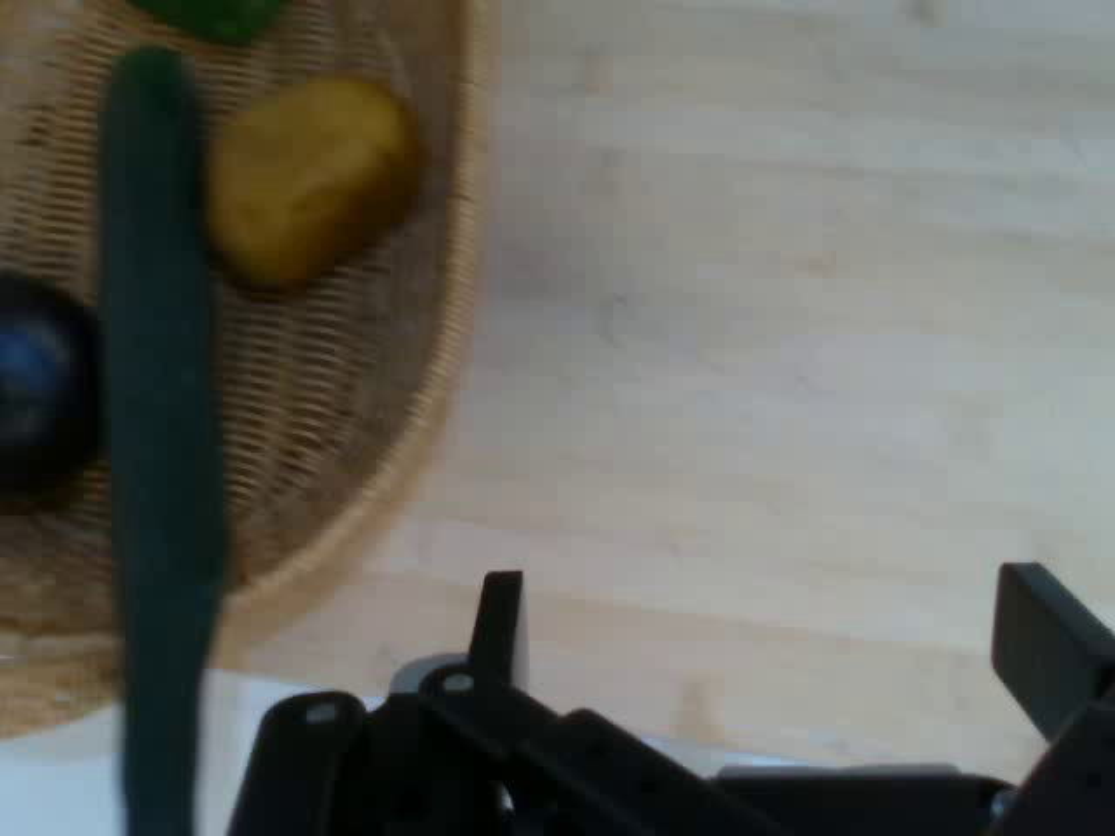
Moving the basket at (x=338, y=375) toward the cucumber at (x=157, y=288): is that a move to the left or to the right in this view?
Left.

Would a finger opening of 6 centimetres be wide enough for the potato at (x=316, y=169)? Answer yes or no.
No.

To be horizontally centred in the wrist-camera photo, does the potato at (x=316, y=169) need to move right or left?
Right.

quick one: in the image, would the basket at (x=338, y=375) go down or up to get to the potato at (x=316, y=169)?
Up.

